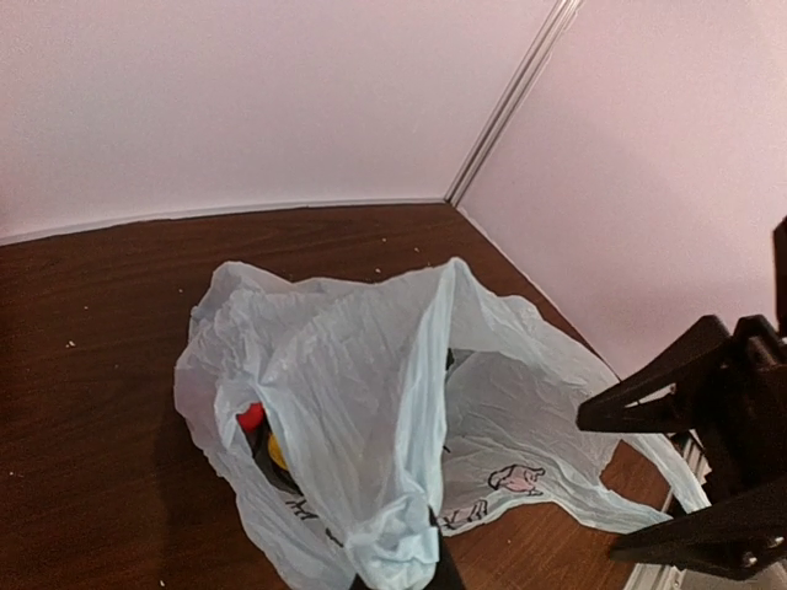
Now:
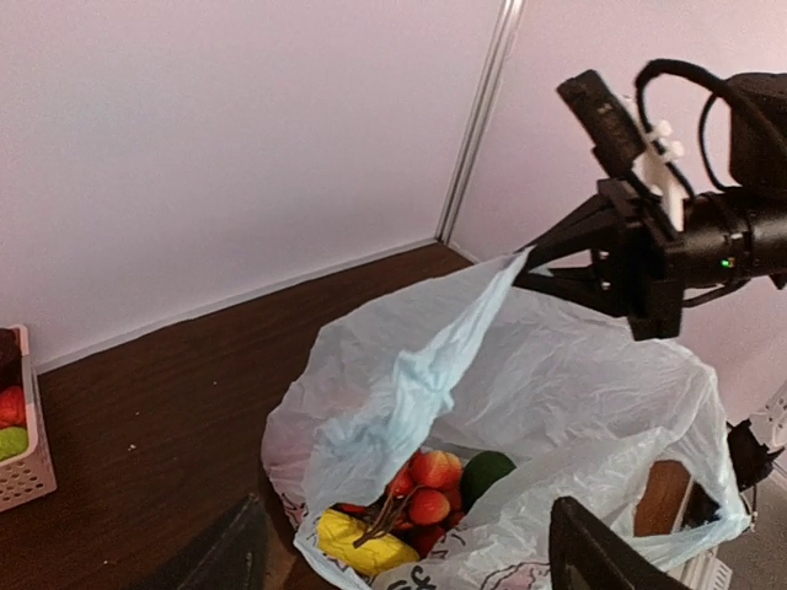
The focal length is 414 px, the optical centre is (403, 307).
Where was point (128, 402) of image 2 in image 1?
[78, 293]
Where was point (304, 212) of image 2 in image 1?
[318, 132]
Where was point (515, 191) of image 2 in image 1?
[540, 168]
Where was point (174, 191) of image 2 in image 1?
[185, 71]
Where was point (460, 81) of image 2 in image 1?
[510, 44]
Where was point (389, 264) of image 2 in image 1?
[393, 212]
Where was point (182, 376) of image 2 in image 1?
[145, 277]
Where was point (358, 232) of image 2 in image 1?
[368, 171]
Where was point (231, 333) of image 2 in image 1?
[210, 242]
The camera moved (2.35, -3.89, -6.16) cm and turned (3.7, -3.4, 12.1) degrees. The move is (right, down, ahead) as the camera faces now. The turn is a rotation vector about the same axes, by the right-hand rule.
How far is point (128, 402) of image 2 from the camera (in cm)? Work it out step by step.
Match in image 1: (78, 293)
Lens distortion: too large to triangulate
Depth by eye ≈ 42.6 cm
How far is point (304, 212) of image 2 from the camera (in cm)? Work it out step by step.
Match in image 1: (318, 132)
Lens distortion: too large to triangulate
Depth by eye ≈ 66.3 cm
